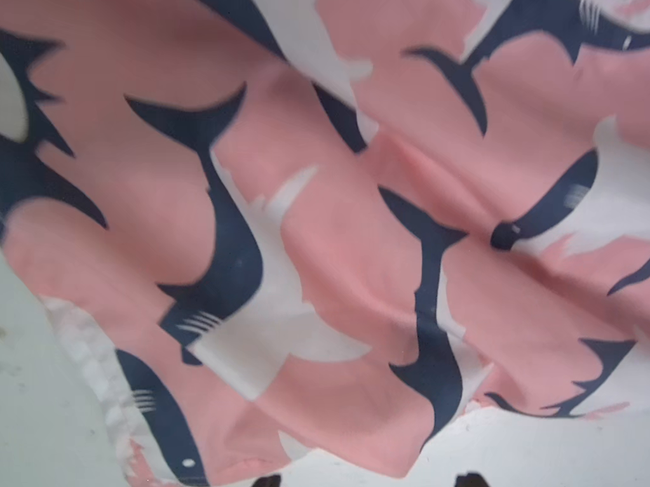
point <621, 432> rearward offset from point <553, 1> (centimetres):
6
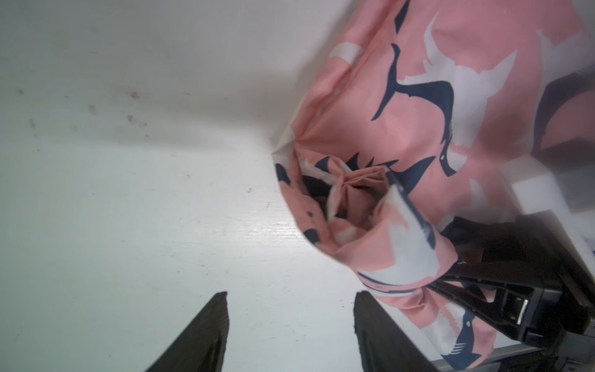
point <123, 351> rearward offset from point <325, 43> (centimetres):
4
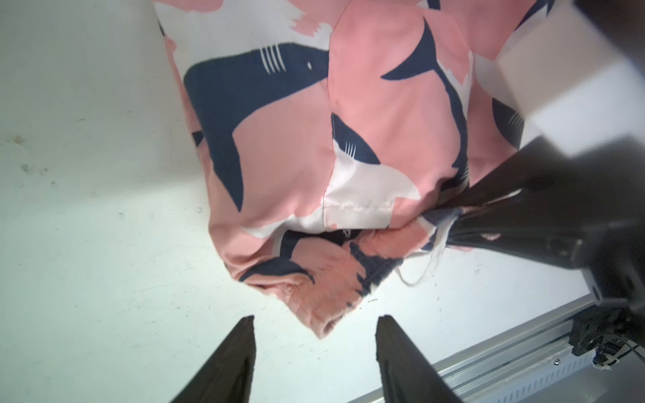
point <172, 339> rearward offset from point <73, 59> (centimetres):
6
